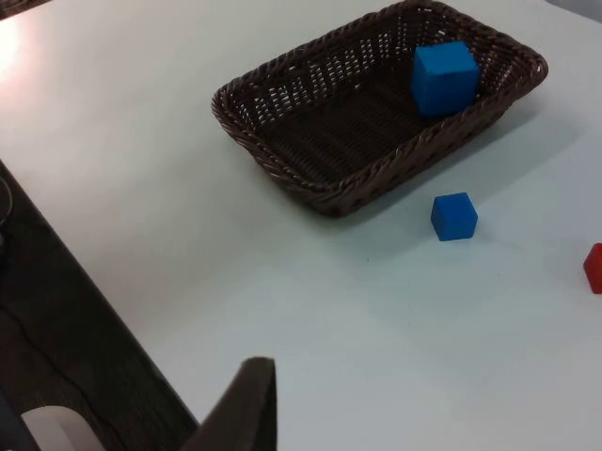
1. What is the distance between the camera and the basket located at (326, 117) in mm?
618
2. For a two-finger grasp, how wide is the small blue cube located at (454, 216) in mm?
41
3. Tell me the distance between the camera and the small blue cube located at (454, 216). I need it in mm.
495
4. what depth is the big blue block located at (446, 68) at
I need it in mm.
565
5. If you measured straight from the small blue cube located at (454, 216) to the big blue block located at (446, 68) with a ruler, what would you get in mm?
165
